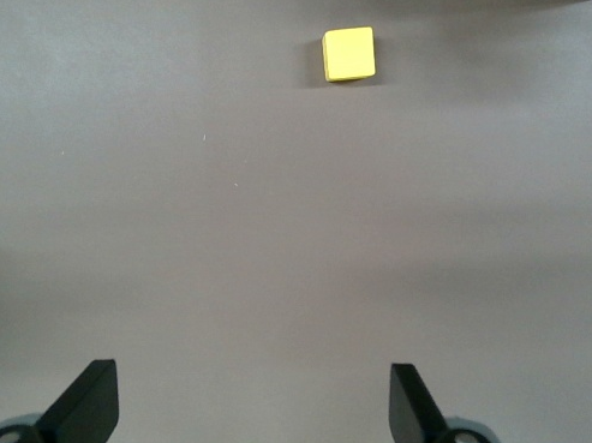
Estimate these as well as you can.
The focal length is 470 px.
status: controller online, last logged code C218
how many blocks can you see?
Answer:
there's one block.
Where along the depth axis is the yellow block located at (348, 53), counting from the camera?
Answer:
It's 48.3 centimetres away.
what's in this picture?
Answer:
a yellow block sits on a plain grey surface, with two black gripper fingers poking in at the bottom.
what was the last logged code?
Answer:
the last logged code was C218.
Planning a pinch grasp: is the yellow block located at (348, 53) narrower than the 8.9 centimetres finger gap? Yes or no?
Answer:
yes
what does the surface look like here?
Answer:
it's a plain, smooth grey surface.
